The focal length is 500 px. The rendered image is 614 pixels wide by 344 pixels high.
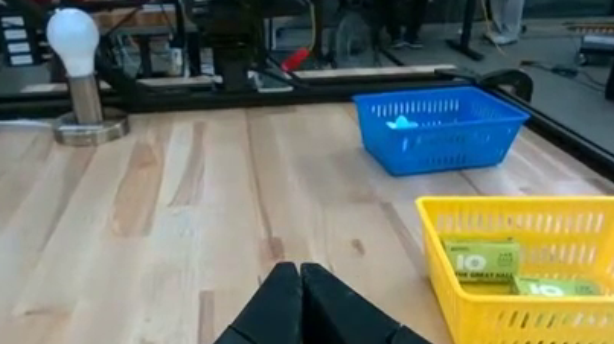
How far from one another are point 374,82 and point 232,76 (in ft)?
0.72

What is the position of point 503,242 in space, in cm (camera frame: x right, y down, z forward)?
(13.7, 5.0, 35.8)

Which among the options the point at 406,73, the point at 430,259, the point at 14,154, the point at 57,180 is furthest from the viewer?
the point at 406,73

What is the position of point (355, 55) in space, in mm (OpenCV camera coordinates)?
(313, -767, 3386)

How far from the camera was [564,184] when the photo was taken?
0.51 metres

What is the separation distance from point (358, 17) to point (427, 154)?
308.0 centimetres

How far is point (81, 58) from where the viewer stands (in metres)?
0.57

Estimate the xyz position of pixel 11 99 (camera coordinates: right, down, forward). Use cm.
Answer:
(-43.3, -10.7, 69.4)

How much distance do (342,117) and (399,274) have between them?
13.46 inches

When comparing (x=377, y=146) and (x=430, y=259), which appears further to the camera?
(x=377, y=146)

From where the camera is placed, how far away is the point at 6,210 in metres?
0.44

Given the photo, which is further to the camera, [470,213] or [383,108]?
[383,108]

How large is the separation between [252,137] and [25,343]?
0.37 meters

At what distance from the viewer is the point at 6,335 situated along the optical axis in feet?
0.98

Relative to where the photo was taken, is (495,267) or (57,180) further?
(57,180)

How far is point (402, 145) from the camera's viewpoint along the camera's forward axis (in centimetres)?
49.6

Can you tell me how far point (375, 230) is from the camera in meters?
0.43

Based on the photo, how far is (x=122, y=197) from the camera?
1.548 ft

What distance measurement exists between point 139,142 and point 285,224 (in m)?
0.26

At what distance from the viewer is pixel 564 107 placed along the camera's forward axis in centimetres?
302.5

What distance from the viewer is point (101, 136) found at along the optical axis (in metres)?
0.59

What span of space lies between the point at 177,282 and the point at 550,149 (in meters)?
0.45

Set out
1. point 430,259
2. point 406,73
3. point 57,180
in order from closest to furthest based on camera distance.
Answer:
1. point 430,259
2. point 57,180
3. point 406,73
